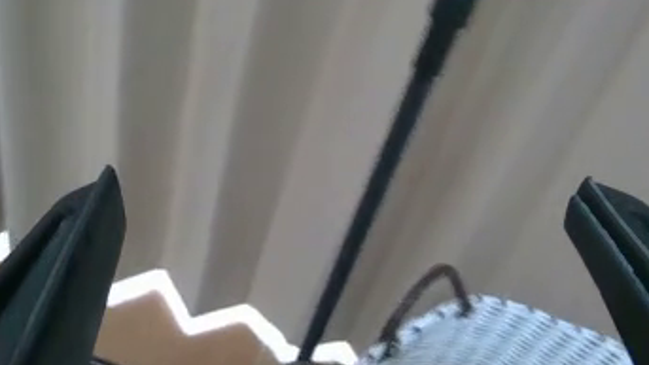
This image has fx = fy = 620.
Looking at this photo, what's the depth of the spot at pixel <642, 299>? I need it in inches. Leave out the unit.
5.9

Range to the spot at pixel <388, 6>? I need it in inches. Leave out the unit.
30.9

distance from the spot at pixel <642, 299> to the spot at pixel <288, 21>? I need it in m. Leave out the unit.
0.714

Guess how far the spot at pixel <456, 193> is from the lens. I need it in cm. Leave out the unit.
94.7

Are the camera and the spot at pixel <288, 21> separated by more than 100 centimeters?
No

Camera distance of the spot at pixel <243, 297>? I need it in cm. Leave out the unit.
109.8

